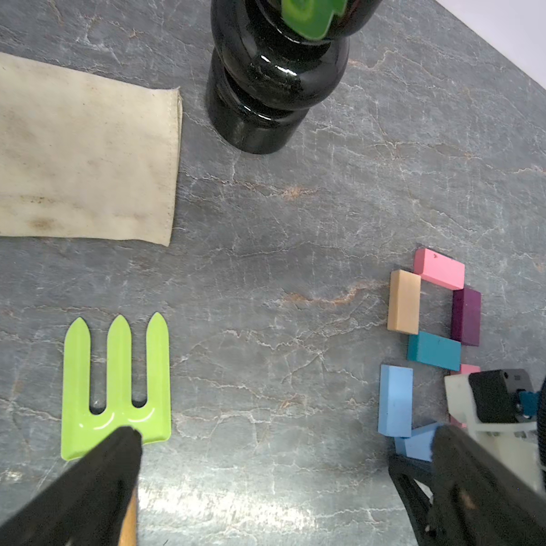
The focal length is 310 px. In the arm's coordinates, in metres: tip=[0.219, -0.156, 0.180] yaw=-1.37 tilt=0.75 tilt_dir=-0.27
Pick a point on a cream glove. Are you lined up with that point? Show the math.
Cream glove: at (4, 151)
Spot straight below the gripper: (197, 374)
Offset right in the image ≈ -0.140 m
Offset up in the image ≈ 0.149 m
Image right, in the arm's axes = (cos(yaw), sin(yaw)) = (cos(-1.37), sin(-1.37)) = (0.199, -0.980)
Image up, in the arm's axes = (-sin(yaw), cos(yaw)) = (0.980, 0.199)
Move = offset right × image right + offset up × image up = -0.140 × (0.199, -0.980) + 0.149 × (0.980, 0.199) = (0.118, 0.167) m
Goal = tip + move = (0.219, -0.156) + (0.118, 0.167) = (0.337, 0.011) m
Distance to move = √(0.118² + 0.167²) = 0.204 m
Lined up (within 0.02 m)? 0.204 ≥ 0.02, so no
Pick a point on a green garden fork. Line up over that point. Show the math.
Green garden fork: at (116, 387)
Spot straight below the gripper: (197, 374)
Offset right in the image ≈ -0.057 m
Offset up in the image ≈ -0.005 m
Image right, in the arm's axes = (cos(yaw), sin(yaw)) = (cos(-1.37), sin(-1.37)) = (0.199, -0.980)
Image up, in the arm's axes = (-sin(yaw), cos(yaw)) = (0.980, 0.199)
Move = offset right × image right + offset up × image up = -0.057 × (0.199, -0.980) + (-0.005) × (0.980, 0.199) = (-0.016, 0.055) m
Goal = tip + move = (0.219, -0.156) + (-0.016, 0.055) = (0.203, -0.101) m
Distance to move = √((-0.016)² + 0.055²) = 0.057 m
Lined up already (within 0.02 m)? 0.057 ≥ 0.02, so no
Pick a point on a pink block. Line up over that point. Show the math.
Pink block: at (440, 269)
Spot straight below the gripper: (197, 374)
Offset right in the image ≈ 0.258 m
Offset up in the image ≈ 0.094 m
Image right, in the arm's axes = (cos(yaw), sin(yaw)) = (cos(-1.37), sin(-1.37)) = (0.199, -0.980)
Image up, in the arm's axes = (-sin(yaw), cos(yaw)) = (0.980, 0.199)
Move = offset right × image right + offset up × image up = 0.258 × (0.199, -0.980) + 0.094 × (0.980, 0.199) = (0.143, -0.234) m
Goal = tip + move = (0.219, -0.156) + (0.143, -0.234) = (0.362, -0.390) m
Distance to move = √(0.143² + (-0.234)²) = 0.274 m
Lined up already (within 0.02 m)? 0.274 ≥ 0.02, so no
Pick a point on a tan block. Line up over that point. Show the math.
Tan block: at (404, 300)
Spot straight below the gripper: (197, 374)
Offset right in the image ≈ 0.204 m
Offset up in the image ≈ 0.060 m
Image right, in the arm's axes = (cos(yaw), sin(yaw)) = (cos(-1.37), sin(-1.37)) = (0.199, -0.980)
Image up, in the arm's axes = (-sin(yaw), cos(yaw)) = (0.980, 0.199)
Move = offset right × image right + offset up × image up = 0.204 × (0.199, -0.980) + 0.060 × (0.980, 0.199) = (0.099, -0.188) m
Goal = tip + move = (0.219, -0.156) + (0.099, -0.188) = (0.318, -0.344) m
Distance to move = √(0.099² + (-0.188)²) = 0.212 m
Lined up already (within 0.02 m)? 0.212 ≥ 0.02, so no
